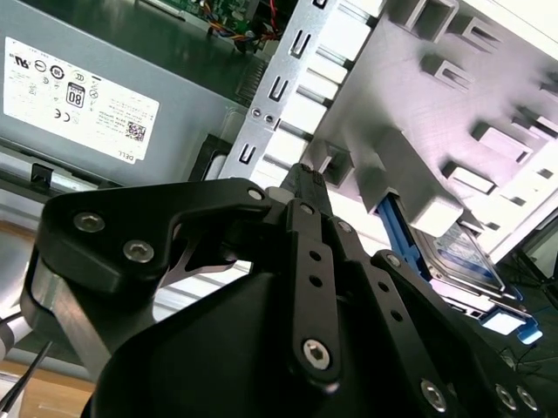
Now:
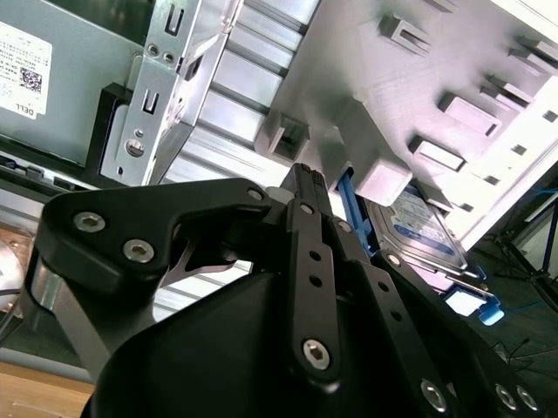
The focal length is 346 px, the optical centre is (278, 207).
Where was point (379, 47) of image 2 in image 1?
[420, 82]
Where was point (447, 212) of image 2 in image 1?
[479, 233]
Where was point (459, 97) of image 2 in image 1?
[493, 127]
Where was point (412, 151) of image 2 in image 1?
[446, 176]
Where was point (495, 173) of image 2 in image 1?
[522, 195]
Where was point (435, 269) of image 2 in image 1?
[478, 292]
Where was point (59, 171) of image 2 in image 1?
hidden
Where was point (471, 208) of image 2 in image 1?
[497, 227]
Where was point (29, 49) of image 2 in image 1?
[138, 106]
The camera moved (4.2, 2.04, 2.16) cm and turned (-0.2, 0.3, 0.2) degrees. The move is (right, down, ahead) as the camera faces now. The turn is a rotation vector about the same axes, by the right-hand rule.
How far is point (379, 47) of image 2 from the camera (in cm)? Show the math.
In image 1: (420, 82)
Lens distortion: small
Corrected for the turn = (420, 82) rotated by (0.2, -0.3, -0.2) degrees = (418, 80)
Disparity in x = 418 - 379 = 39 px
Pixels from centre = 418 - 278 = 140 px
Depth = (focal length × move right - pixels from centre × move ahead) / disparity = (346 × 4.2 - 140 × 2.16) / 39 = (1453.2 - 302.4) / 39 = 1150.8 / 39 = 29.5 cm
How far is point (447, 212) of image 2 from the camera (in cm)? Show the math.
In image 1: (479, 233)
Lens distortion: small
Corrected for the turn = (479, 233) rotated by (0.2, -0.3, -0.2) degrees = (477, 231)
Disparity in x = 477 - 447 = 30 px
Pixels from centre = 477 - 278 = 199 px
Depth = (focal length × move right - pixels from centre × move ahead) / disparity = (346 × 4.2 - 199 × 2.16) / 30 = (1453.2 - 429.84) / 30 = 1023.36 / 30 = 34.1 cm
